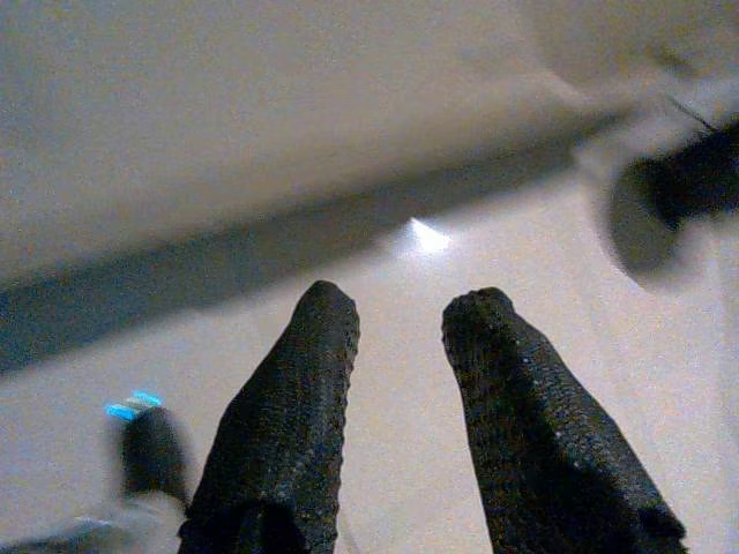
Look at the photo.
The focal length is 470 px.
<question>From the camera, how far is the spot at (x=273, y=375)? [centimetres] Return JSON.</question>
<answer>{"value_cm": 7}</answer>
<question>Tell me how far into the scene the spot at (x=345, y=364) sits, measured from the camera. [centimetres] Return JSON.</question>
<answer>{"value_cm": 8}</answer>
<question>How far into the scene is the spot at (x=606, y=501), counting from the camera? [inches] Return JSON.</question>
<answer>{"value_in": 2}</answer>
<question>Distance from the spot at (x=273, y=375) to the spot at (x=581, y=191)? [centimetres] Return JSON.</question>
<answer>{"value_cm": 90}</answer>
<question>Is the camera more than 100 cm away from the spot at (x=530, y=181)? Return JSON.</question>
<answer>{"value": false}</answer>
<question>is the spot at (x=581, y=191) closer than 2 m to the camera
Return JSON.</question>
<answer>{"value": true}</answer>
